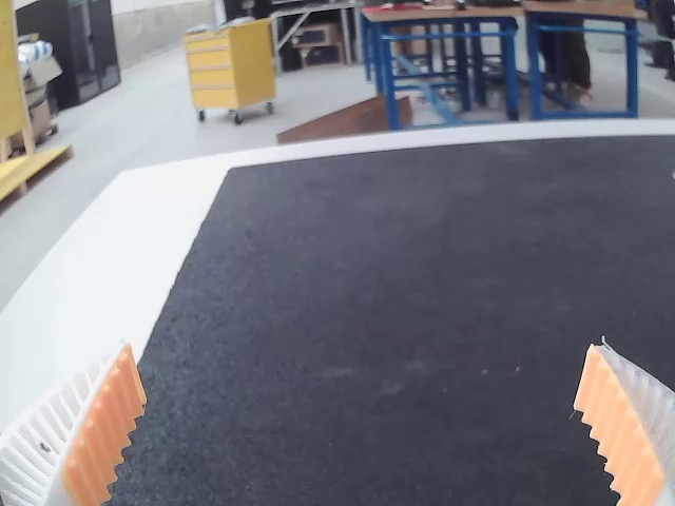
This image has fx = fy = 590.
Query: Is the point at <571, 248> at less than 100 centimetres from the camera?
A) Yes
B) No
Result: A)
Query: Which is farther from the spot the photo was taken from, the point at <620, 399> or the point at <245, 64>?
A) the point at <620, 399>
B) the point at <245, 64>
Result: B)
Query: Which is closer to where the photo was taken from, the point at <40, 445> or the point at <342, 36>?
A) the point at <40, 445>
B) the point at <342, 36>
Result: A)
